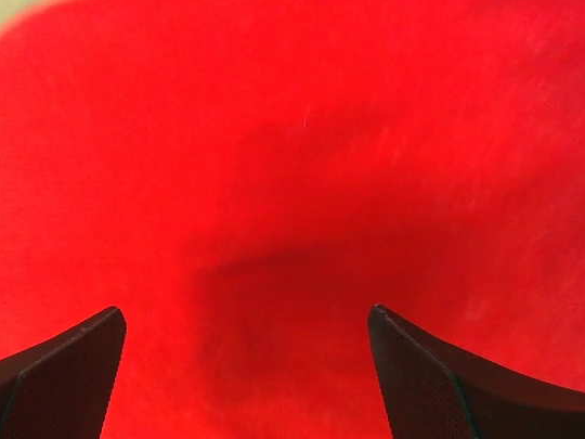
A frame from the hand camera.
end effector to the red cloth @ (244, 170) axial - 57 millimetres.
